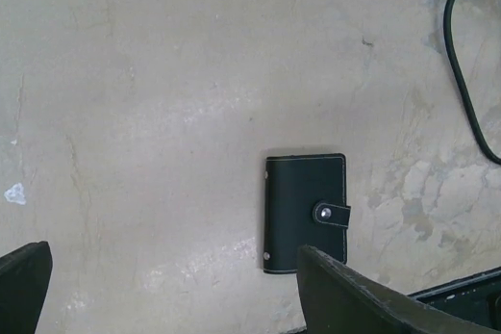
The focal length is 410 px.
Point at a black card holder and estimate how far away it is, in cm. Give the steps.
Position in the image: (308, 210)
Opposite edges: (265, 214), (349, 214)
Span in pixels = 349 − 265 = 84 px
Real span ≈ 7.8 cm
Distance = focal length × real span / span in pixels = 410 × 7.8 / 84 = 38.1 cm
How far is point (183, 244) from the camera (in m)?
0.366
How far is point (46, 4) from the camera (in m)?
0.326
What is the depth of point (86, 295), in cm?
35.1
